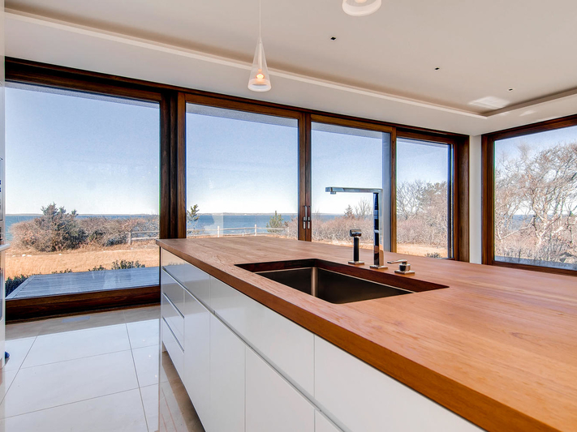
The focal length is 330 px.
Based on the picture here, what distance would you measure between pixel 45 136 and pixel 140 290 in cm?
195

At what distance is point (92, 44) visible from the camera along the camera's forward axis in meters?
2.95

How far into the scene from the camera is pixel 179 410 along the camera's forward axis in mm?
1828

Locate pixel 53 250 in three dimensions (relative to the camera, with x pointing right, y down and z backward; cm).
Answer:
(-249, 36, -351)

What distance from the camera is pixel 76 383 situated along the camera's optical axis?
2.11 m

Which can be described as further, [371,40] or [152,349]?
[371,40]

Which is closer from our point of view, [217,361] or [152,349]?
[217,361]

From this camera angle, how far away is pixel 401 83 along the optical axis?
430 cm

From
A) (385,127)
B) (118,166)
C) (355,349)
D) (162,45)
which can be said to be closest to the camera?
(355,349)

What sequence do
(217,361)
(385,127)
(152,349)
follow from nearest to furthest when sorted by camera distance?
1. (217,361)
2. (152,349)
3. (385,127)

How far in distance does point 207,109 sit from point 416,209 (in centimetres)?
401

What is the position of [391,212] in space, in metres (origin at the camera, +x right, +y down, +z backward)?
(1.77, -0.06, -5.61)

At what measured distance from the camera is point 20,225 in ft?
11.1

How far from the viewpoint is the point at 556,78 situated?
4095mm

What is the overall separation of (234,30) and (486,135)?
535 centimetres

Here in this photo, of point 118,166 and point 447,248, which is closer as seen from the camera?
point 118,166

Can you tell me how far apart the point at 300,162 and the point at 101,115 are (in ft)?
8.40

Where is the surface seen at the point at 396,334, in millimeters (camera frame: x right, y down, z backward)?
(183, 201, -555)

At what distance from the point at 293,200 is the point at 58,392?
11.2 feet

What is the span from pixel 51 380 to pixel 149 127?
2840mm

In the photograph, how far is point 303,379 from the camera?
70 centimetres

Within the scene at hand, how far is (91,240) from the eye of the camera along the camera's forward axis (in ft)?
12.0

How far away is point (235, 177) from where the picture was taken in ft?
14.5
